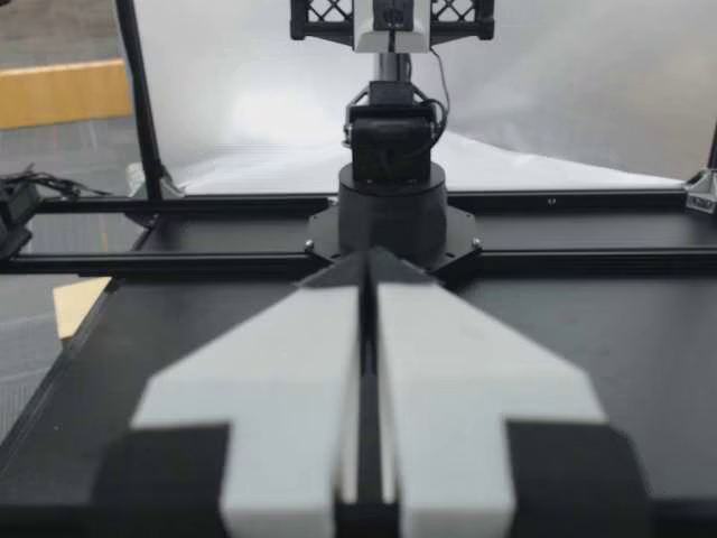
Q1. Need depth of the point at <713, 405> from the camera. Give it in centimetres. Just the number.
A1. 53.6

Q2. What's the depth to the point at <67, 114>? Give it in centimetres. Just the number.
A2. 267.5

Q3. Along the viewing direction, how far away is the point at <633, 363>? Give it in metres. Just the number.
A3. 0.586

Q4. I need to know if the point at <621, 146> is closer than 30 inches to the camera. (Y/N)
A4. N

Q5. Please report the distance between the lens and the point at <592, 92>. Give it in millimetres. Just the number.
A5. 982

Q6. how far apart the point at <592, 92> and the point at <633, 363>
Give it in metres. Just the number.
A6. 0.523

